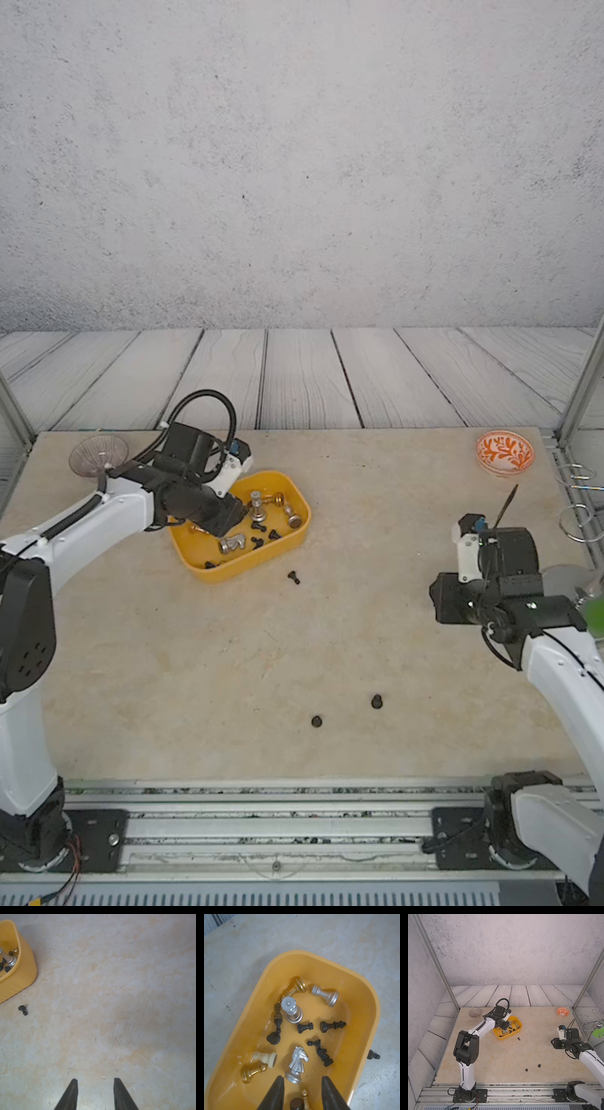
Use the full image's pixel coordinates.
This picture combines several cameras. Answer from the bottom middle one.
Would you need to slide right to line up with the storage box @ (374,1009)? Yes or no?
Yes
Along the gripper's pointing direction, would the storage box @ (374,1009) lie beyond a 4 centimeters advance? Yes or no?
Yes
